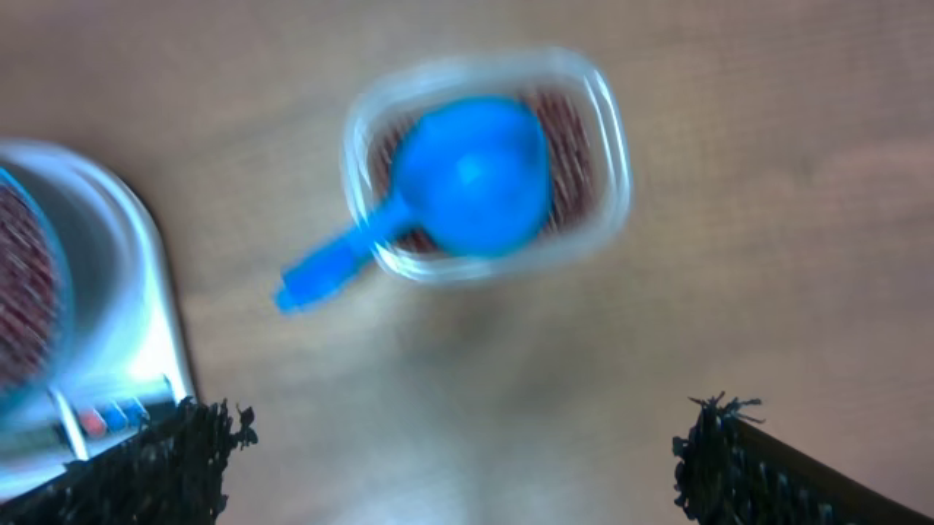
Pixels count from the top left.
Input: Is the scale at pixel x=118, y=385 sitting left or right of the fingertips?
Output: left
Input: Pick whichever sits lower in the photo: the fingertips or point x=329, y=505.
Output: point x=329, y=505
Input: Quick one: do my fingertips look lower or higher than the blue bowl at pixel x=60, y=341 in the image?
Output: lower
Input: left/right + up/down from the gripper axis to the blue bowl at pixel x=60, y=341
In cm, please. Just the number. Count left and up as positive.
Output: +19.8, -6.1
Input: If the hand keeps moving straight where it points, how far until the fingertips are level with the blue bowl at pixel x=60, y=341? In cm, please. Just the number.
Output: 11.9
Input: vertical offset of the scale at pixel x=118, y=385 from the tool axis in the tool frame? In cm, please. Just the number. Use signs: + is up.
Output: -13.4
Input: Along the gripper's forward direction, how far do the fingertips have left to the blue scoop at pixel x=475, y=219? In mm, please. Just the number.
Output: 155
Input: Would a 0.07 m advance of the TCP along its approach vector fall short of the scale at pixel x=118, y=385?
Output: yes
